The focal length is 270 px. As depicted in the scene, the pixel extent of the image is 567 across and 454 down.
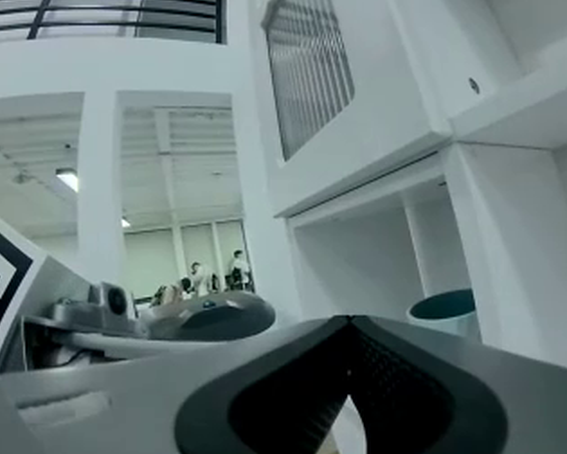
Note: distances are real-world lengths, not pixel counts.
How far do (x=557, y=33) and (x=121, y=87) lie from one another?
2040 millimetres

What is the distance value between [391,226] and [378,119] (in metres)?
0.30

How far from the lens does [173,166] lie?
3054 mm

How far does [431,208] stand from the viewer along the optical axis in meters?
0.41

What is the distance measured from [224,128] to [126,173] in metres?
1.37

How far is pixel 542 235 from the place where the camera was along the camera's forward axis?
0.17m

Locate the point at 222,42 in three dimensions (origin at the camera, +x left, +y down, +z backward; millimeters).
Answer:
(566, -1456, -1957)

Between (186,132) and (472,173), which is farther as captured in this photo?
(186,132)

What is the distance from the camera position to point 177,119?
2.20 meters

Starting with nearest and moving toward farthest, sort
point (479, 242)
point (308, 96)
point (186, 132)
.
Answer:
point (479, 242), point (308, 96), point (186, 132)

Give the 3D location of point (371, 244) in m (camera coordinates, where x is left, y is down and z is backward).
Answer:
(-0.139, 0.030, -0.421)

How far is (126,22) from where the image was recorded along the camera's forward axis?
68.62 inches

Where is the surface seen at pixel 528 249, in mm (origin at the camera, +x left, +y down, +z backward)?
(-178, 23, -151)

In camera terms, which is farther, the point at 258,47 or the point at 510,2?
the point at 258,47

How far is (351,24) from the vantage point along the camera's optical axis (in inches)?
7.11

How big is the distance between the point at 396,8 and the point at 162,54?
80.36 inches

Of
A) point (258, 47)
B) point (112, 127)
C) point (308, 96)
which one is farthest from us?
point (112, 127)

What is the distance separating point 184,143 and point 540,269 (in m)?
2.85

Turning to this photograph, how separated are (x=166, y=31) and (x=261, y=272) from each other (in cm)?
201.5

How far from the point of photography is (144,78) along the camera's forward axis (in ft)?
5.26

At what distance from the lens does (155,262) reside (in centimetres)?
525.9

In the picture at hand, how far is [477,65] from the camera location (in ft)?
0.55

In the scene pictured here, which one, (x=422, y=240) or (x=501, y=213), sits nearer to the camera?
(x=501, y=213)
